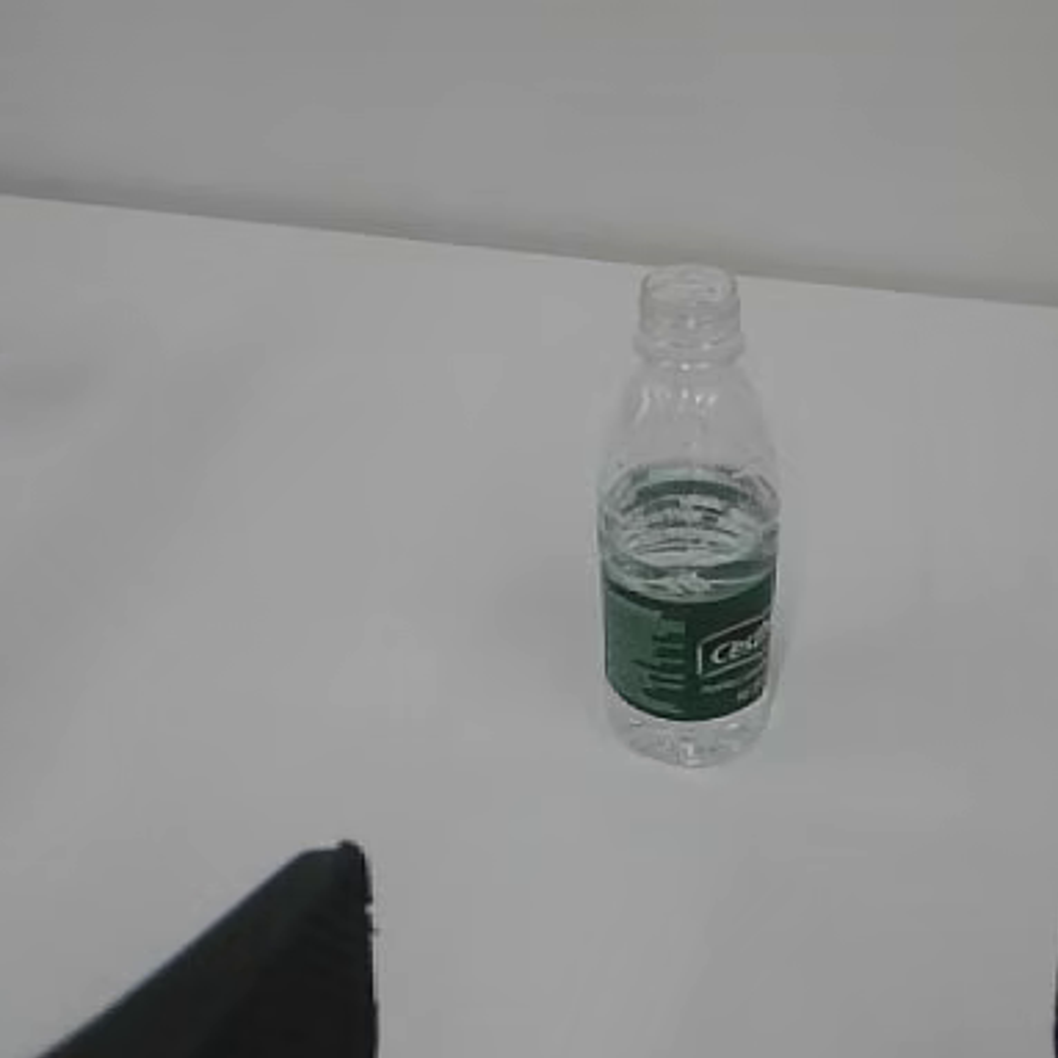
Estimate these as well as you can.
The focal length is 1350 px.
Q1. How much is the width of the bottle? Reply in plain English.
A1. Approximately 5.7 cm.

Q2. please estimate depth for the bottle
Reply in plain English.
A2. The camera is 42.0 cm from the bottle.

